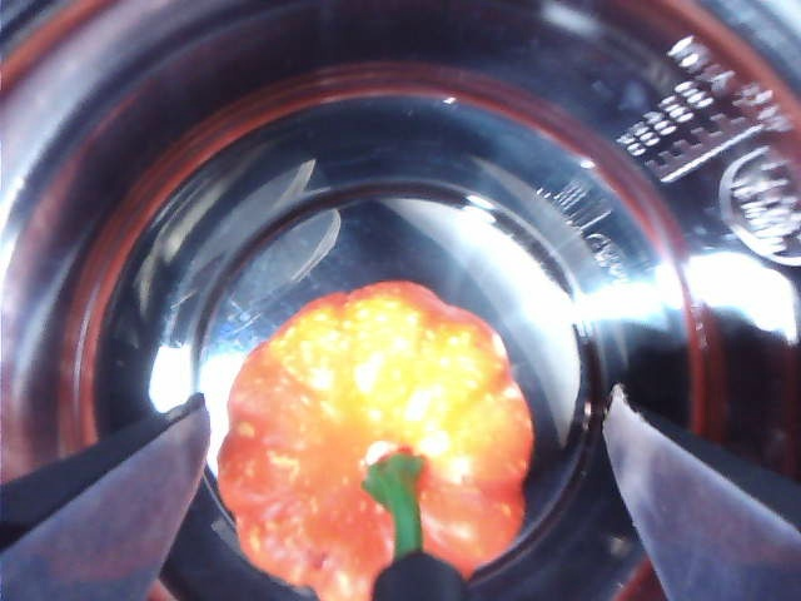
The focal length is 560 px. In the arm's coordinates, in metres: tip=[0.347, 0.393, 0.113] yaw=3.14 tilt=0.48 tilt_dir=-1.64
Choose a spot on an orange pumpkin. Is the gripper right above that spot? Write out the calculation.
Orange pumpkin: at (377, 432)
Spot straight below the gripper: (410, 408)
Offset right in the picture: about -0.007 m
Offset up in the picture: about -0.003 m
Picture right, in the arm's axes = (cos(yaw), sin(yaw)) = (cos(3.14), sin(3.14)) = (-1.000, 0.002)
Picture up, in the arm's axes = (-sin(yaw), cos(yaw)) = (-0.002, -1.000)
Move = offset right * picture right + offset up * picture up = -0.007 * (-1.000, 0.002) + (-0.003) * (-0.002, -1.000) = (0.007, 0.003) m
Target = tip + move = (0.347, 0.393) + (0.007, 0.003) = (0.354, 0.396) m
Length of the move = sqrt(0.007^2 + 0.003^2) = 0.008 m
Lined up (within 0.02 m)? 0.008 < 0.02, so yes
